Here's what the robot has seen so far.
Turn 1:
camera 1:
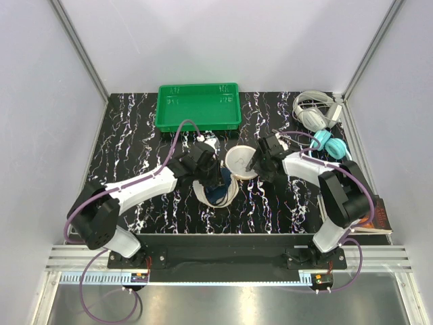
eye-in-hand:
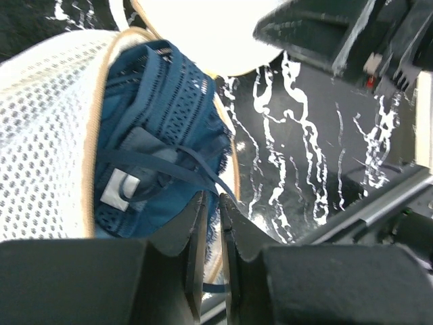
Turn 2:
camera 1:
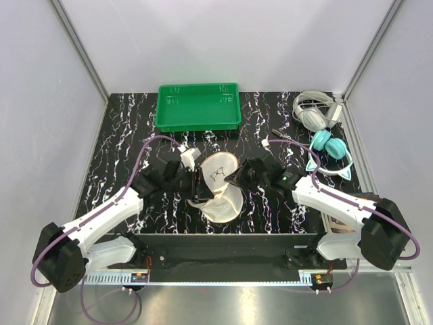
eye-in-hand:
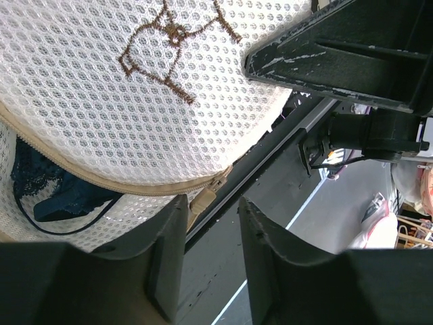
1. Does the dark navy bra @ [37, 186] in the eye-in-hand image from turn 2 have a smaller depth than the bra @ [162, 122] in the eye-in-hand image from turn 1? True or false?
False.
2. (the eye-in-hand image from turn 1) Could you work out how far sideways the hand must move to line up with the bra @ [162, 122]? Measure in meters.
Left by 0.030m.
